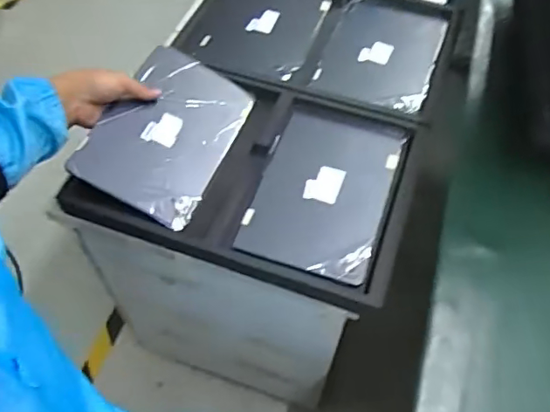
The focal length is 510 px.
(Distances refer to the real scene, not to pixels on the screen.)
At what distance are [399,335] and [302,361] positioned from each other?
0.961 ft

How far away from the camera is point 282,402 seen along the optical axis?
3.563ft

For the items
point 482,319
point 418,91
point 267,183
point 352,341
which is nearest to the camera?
point 482,319

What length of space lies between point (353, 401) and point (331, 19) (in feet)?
2.500

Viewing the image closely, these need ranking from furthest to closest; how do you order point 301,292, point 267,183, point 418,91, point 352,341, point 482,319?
point 352,341 → point 418,91 → point 267,183 → point 301,292 → point 482,319

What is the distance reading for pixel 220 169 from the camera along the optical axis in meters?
0.692

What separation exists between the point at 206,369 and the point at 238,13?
2.318 feet

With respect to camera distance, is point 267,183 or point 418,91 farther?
point 418,91

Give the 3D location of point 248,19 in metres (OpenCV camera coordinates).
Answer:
(-0.044, -0.305, 0.842)

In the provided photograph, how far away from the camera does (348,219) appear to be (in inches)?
25.74

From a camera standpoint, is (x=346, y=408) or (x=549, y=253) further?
(x=346, y=408)

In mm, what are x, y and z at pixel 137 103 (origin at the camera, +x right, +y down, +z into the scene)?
(-183, -136, 683)

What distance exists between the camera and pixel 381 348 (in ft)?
3.463

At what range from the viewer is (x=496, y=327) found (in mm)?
477

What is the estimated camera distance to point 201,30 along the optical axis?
0.814 m

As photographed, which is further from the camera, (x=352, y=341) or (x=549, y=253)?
(x=352, y=341)

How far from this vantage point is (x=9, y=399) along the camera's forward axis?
30.5cm

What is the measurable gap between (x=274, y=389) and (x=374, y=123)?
59.0 cm

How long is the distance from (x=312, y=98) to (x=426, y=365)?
0.432 meters

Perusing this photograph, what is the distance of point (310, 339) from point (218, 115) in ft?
1.136

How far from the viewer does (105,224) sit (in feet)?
2.119

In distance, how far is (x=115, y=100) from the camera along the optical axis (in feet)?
2.165

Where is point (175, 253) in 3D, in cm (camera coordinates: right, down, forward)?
(-12.3, 5.9, 64.0)
